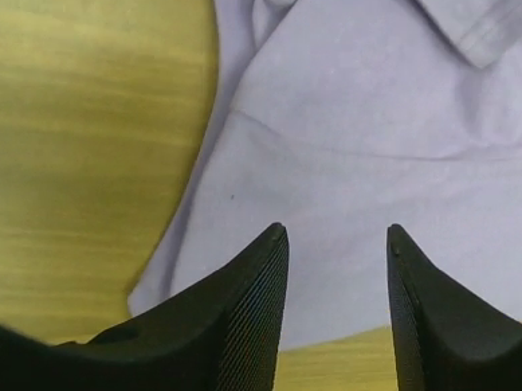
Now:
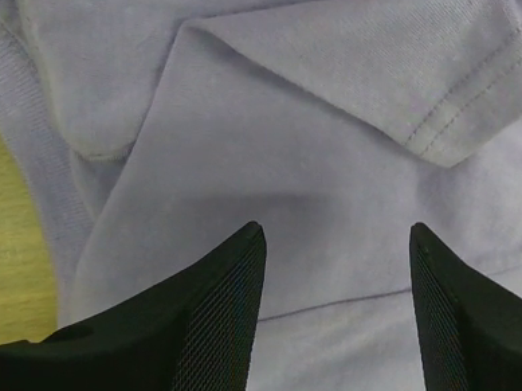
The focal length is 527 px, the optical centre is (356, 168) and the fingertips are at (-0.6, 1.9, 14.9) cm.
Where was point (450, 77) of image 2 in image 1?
out of view
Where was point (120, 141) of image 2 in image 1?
out of view
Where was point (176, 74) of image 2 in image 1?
out of view
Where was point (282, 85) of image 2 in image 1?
out of view
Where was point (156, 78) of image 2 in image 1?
out of view
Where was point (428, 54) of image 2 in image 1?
out of view
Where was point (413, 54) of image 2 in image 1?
out of view
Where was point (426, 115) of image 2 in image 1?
[473, 25]
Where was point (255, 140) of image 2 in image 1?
[364, 22]
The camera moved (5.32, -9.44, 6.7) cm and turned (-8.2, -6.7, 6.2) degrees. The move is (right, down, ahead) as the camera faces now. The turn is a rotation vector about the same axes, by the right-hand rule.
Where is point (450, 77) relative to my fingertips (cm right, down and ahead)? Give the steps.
Match in image 1: out of view, so can't triangulate
Depth by eye ≈ 15.5 cm
Right of the camera = (x − centre x) × depth ÷ focal length = (450 − 356) × 15.5 ÷ 527 = 2.8 cm
Down from the camera = (y − centre y) × depth ÷ focal length = (77 − 168) × 15.5 ÷ 527 = -2.7 cm
From the fingertips = (right, down, depth) − fingertips = (2.8, -2.7, 15.5) − (-0.6, 1.9, 14.9) = (3.4, -4.6, 0.6) cm
Would closing now pinch that exact spot? no
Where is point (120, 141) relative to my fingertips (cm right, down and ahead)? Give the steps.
Match in image 1: out of view, so can't triangulate
Depth by eye ≈ 14.3 cm
Right of the camera = (x − centre x) × depth ÷ focal length = (120 − 356) × 14.3 ÷ 527 = -6.4 cm
Down from the camera = (y − centre y) × depth ÷ focal length = (141 − 168) × 14.3 ÷ 527 = -0.7 cm
From the fingertips = (right, down, depth) − fingertips = (-6.4, -0.7, 14.3) − (-0.6, 1.9, 14.9) = (-5.8, -2.6, -0.6) cm
Would closing now pinch that exact spot? no
